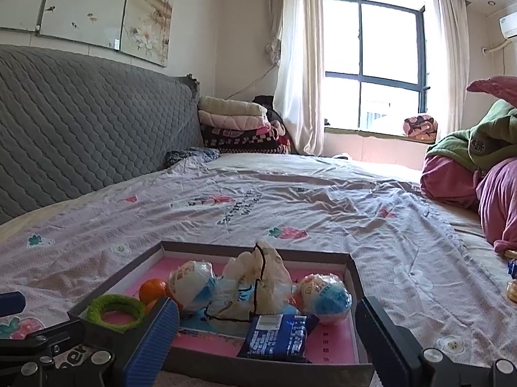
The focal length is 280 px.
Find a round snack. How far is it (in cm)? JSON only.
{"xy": [190, 284], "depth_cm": 26.5}
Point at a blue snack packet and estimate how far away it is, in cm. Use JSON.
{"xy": [277, 336], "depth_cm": 22.1}
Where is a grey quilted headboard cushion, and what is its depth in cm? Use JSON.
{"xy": [83, 138], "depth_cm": 81.6}
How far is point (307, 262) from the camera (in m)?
0.403
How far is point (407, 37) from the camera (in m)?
2.733
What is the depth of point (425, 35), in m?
2.641
